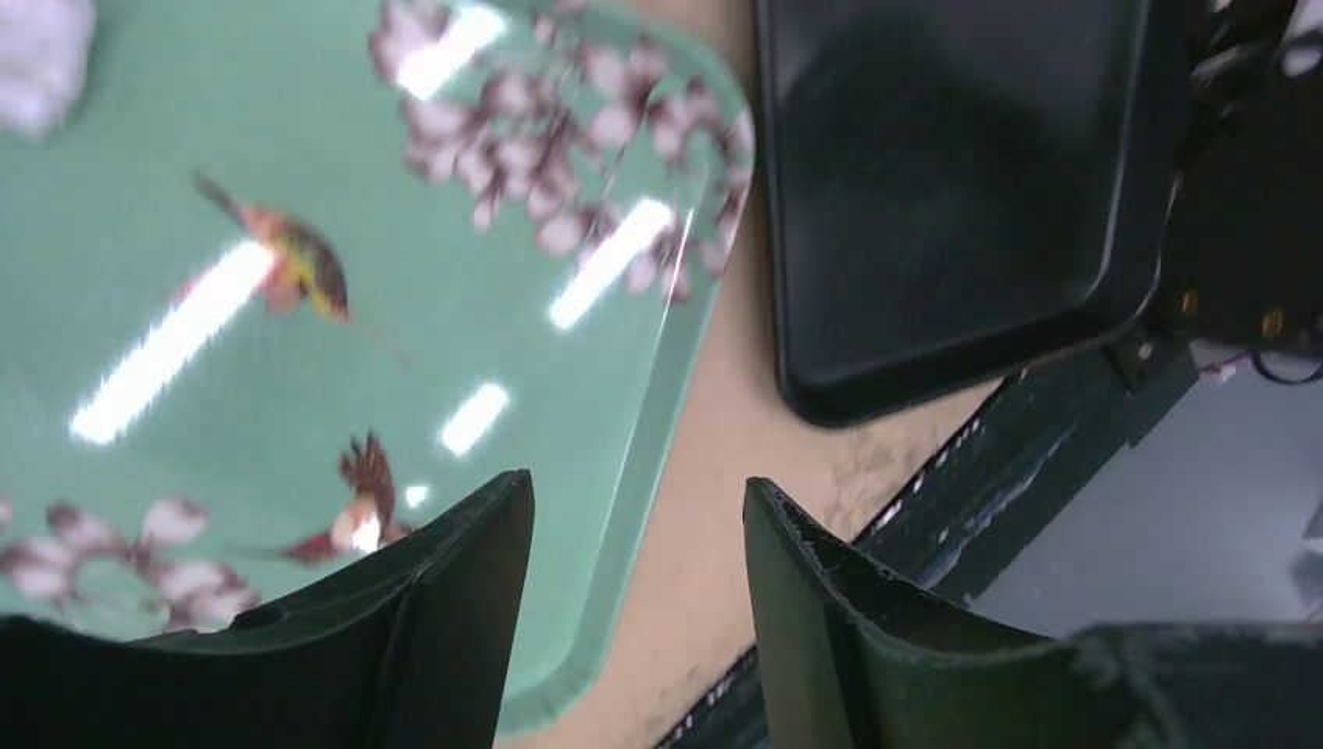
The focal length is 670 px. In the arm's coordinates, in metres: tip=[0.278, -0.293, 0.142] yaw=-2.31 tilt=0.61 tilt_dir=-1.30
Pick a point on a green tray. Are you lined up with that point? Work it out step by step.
Green tray: at (250, 428)
Spot straight below the gripper: (533, 341)
Offset right in the image ≈ -0.100 m
Offset up in the image ≈ -0.022 m
Image right, in the arm's axes = (cos(yaw), sin(yaw)) = (cos(-2.31), sin(-2.31)) = (-0.674, -0.739)
Image up, in the arm's axes = (-sin(yaw), cos(yaw)) = (0.739, -0.674)
Move = offset right × image right + offset up × image up = -0.100 × (-0.674, -0.739) + (-0.022) × (0.739, -0.674) = (0.051, 0.089) m
Goal = tip + move = (0.278, -0.293) + (0.051, 0.089) = (0.329, -0.204) m
Distance to move = √(0.051² + 0.089²) = 0.103 m
Lined up (within 0.02 m)? 0.103 ≥ 0.02, so no
